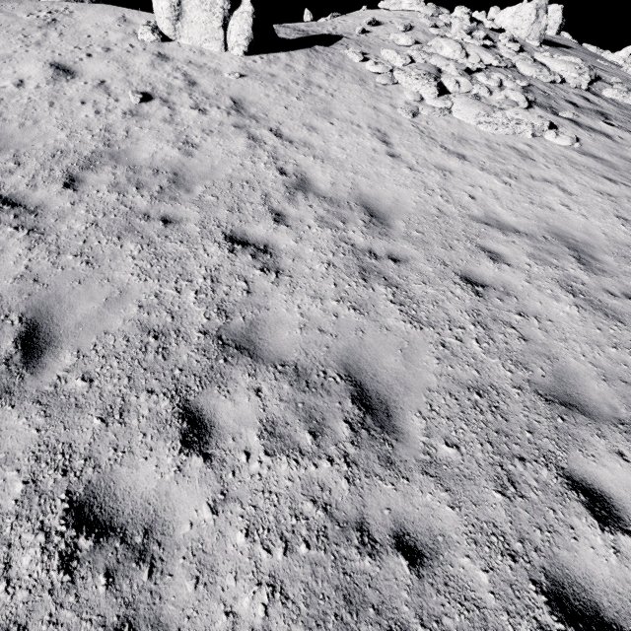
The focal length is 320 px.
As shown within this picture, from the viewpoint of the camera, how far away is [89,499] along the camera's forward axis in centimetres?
281

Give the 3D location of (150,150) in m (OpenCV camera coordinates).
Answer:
(-3.80, -3.80, 7.27)

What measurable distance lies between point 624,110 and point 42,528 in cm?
2145

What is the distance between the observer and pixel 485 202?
23.9 ft

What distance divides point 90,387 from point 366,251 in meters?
4.45

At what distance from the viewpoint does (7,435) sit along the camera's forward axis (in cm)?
310

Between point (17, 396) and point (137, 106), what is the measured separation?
27.6 feet

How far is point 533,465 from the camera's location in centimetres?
337

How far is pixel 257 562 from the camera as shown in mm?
2609

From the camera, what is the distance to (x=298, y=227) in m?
5.91

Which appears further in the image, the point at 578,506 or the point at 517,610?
the point at 578,506

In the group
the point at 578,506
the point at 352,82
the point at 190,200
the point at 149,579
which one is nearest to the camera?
the point at 149,579

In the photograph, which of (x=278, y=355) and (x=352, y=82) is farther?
(x=352, y=82)

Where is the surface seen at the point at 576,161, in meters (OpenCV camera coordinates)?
(7.55, -4.47, 9.13)

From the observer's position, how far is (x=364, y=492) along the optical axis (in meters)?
3.03

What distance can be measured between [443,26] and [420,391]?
22.0 meters

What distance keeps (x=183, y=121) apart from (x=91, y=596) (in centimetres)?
939

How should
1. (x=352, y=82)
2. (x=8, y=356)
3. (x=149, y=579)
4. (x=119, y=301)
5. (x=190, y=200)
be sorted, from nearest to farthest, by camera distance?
(x=149, y=579) → (x=8, y=356) → (x=119, y=301) → (x=190, y=200) → (x=352, y=82)

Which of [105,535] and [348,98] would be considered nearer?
[105,535]

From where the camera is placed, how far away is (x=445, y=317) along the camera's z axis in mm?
4754

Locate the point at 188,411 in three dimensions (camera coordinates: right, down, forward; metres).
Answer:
(-1.38, 1.05, 3.43)

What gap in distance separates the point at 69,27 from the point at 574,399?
724 inches

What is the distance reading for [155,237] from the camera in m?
5.36
